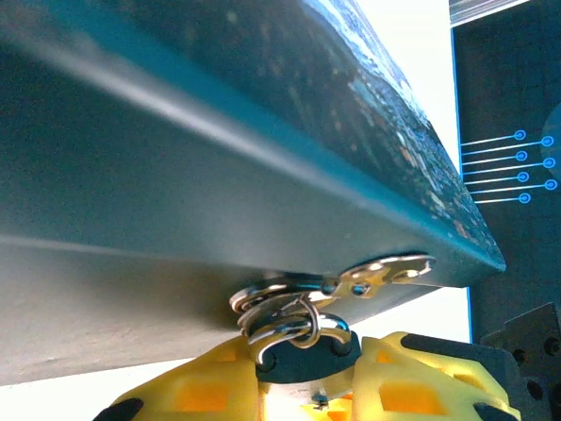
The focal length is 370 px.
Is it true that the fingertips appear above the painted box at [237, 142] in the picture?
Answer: no
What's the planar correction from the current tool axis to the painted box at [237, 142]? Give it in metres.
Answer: left: 0.007 meters, then up: 0.063 meters
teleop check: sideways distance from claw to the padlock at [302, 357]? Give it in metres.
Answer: left: 0.001 meters
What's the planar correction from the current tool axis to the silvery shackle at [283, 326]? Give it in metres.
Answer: left: 0.005 meters, then up: 0.021 meters
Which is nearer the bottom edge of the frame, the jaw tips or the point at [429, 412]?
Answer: the point at [429, 412]
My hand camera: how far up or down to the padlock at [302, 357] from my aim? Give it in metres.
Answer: up: 0.012 meters
